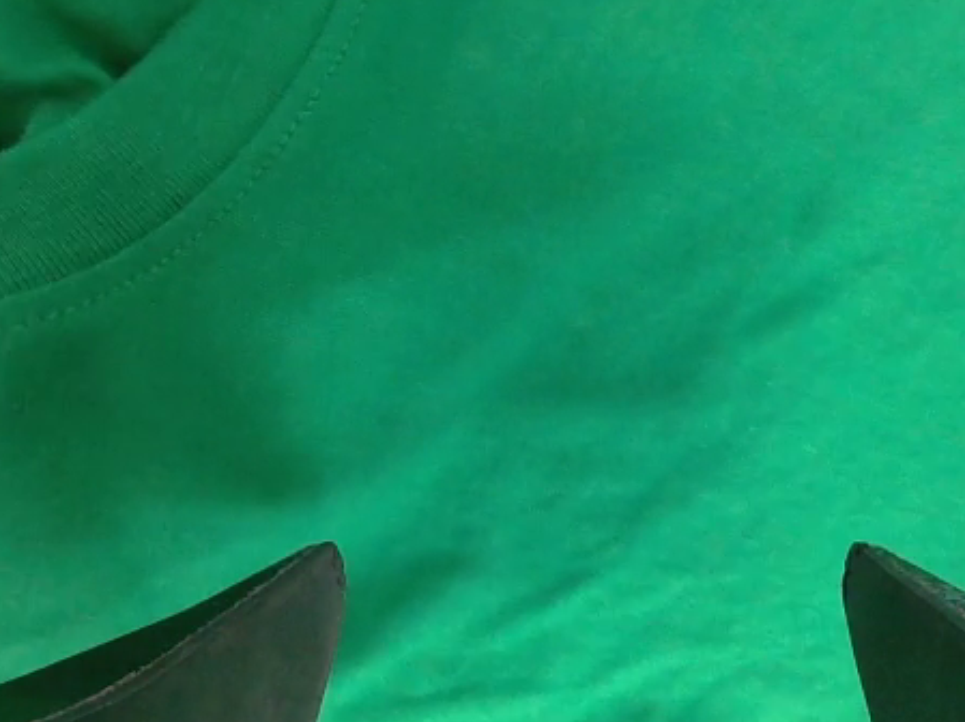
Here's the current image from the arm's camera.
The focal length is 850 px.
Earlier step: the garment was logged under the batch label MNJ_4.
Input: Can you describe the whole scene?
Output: Green fabric with soft wrinkles fills nearly the whole view. A ribbed neckline with a line of stitching curves across the upper left corner. Two dark gripper fingers reach in from the lower left and lower right.
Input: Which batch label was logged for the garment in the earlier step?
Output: MNJ_4
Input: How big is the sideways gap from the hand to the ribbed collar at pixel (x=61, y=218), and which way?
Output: 8.4 centimetres to the left.
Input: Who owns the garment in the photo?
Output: Can't tell from the photo.
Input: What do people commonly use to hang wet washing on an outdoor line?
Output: Clothes pegs
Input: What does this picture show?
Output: It shows a close-up of a green garment with a ribbed neckline, with two dark gripper fingertips at the bottom edge.
